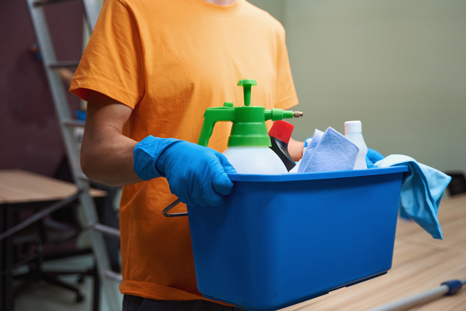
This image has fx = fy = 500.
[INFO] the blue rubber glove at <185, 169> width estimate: 3.7 inches.
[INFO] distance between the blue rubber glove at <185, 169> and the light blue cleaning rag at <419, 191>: 20.8 inches.
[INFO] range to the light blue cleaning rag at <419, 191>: 42.1 inches.
